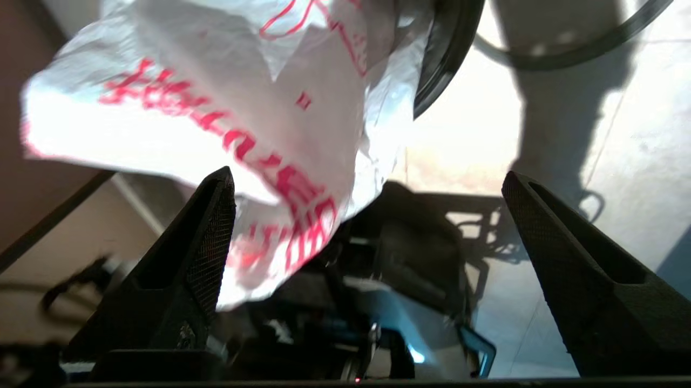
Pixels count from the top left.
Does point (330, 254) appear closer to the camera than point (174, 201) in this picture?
yes
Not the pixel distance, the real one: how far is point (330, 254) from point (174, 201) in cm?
60.1 cm
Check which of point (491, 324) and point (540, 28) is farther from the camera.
Probably point (491, 324).
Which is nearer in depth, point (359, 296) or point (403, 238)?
It's point (359, 296).
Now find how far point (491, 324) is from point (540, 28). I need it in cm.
Looks like 76.8 cm.
